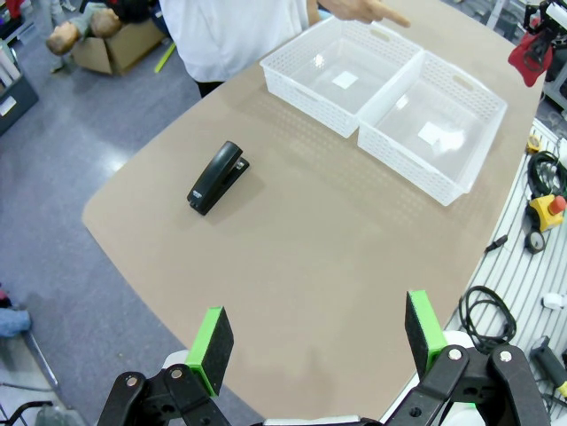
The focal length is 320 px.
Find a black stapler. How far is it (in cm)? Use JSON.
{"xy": [227, 164], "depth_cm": 48.5}
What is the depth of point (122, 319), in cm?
130.0
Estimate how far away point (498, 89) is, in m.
0.65
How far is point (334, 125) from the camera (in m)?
0.56
